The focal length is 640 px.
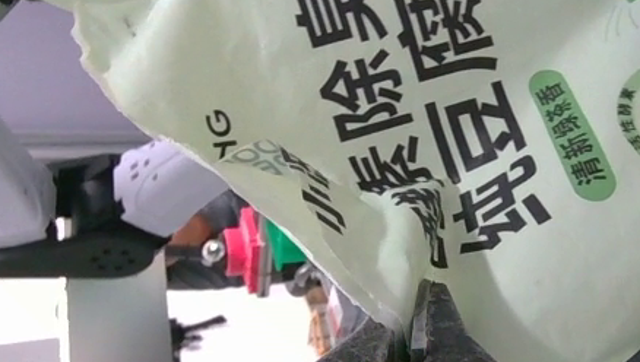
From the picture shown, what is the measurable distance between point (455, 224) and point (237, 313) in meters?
3.244

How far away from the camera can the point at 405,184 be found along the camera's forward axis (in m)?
0.173

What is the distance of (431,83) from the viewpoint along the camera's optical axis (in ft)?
0.597

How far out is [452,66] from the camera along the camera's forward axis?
0.601ft

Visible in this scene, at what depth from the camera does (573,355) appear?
0.478 feet

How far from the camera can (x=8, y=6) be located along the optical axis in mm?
300

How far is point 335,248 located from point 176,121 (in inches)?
2.31

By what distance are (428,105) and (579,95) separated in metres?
0.044

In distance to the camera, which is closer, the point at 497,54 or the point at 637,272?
the point at 637,272

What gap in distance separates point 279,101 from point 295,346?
3165 millimetres

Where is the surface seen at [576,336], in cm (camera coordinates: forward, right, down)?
(14.7, 6.3, 3.9)

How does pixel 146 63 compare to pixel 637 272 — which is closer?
pixel 637 272

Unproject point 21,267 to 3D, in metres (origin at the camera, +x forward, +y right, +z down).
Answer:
(0.551, -0.231, 0.070)

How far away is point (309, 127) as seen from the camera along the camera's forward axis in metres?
0.181

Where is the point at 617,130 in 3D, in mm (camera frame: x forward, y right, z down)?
(166, 83, -15)

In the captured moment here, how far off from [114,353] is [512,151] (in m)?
0.900

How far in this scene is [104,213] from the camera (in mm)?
548

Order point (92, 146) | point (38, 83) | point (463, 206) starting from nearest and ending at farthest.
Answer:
point (463, 206)
point (38, 83)
point (92, 146)

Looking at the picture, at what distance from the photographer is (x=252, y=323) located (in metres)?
3.282

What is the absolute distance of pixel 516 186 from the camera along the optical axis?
0.545ft

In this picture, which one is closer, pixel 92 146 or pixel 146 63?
pixel 146 63

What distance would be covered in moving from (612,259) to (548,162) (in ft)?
0.105

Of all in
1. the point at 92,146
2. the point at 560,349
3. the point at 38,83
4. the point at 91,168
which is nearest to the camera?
the point at 560,349
